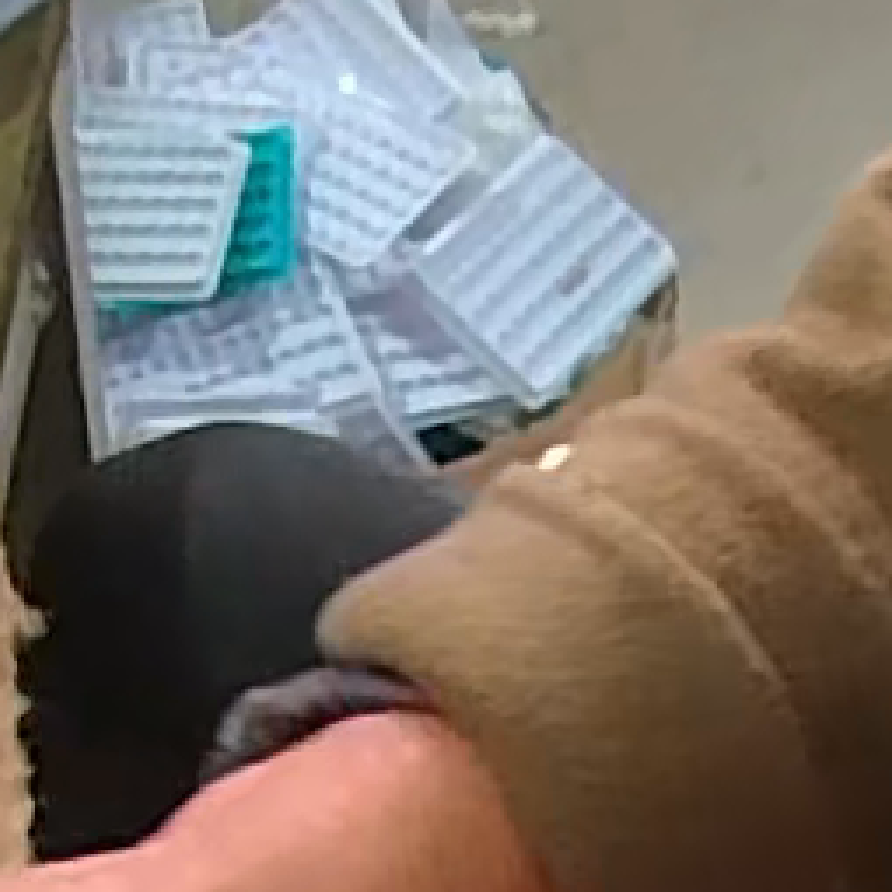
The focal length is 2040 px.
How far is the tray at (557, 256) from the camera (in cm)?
98.1
